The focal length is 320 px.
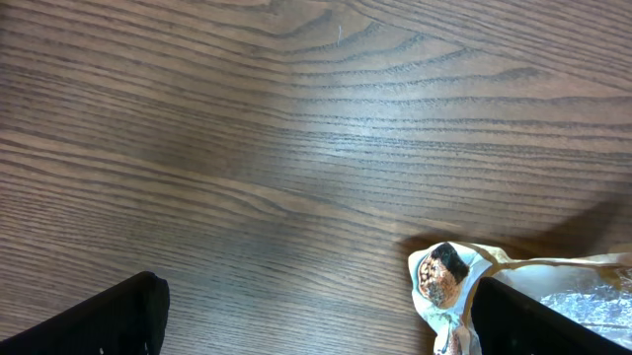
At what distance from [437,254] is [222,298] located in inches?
6.03

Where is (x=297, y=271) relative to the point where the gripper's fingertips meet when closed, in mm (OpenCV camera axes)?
(-13, 33, 133)

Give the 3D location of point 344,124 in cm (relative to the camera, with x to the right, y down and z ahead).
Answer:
(1.8, -3.6, 21.6)

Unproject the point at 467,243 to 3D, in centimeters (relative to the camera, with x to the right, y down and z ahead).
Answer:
(11.0, 4.7, 23.4)

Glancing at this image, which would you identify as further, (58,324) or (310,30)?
(310,30)

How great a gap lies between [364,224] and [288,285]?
70 mm

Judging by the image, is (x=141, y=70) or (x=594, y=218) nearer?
(x=141, y=70)

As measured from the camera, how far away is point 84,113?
0.666ft

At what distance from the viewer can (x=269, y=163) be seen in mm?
216

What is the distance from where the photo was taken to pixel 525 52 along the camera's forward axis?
21.8 cm

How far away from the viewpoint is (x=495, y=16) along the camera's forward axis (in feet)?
0.699

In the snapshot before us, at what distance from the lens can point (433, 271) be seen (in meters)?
0.217

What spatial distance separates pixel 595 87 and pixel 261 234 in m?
0.258

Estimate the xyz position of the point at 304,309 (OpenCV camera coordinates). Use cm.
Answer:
(-0.9, 9.5, 23.3)

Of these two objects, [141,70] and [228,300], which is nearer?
[141,70]

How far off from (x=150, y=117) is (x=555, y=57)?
0.908 ft

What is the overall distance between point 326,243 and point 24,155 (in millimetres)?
205

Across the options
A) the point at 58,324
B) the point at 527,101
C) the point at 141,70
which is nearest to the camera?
the point at 58,324

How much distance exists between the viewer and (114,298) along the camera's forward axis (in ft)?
0.246

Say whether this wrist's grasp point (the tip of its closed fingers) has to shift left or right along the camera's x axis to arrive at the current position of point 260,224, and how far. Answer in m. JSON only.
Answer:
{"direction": "left", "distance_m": 0.038}

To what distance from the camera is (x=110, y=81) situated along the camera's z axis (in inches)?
7.93

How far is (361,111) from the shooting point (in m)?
0.216

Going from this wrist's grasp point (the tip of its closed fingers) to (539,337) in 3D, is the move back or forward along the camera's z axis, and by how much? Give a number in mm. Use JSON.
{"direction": "back", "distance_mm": 27}

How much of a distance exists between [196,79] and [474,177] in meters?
0.201

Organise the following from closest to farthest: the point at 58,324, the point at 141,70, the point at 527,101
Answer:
the point at 58,324 → the point at 141,70 → the point at 527,101

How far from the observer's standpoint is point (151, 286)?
0.091 m

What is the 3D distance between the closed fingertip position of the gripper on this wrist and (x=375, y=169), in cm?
13.9
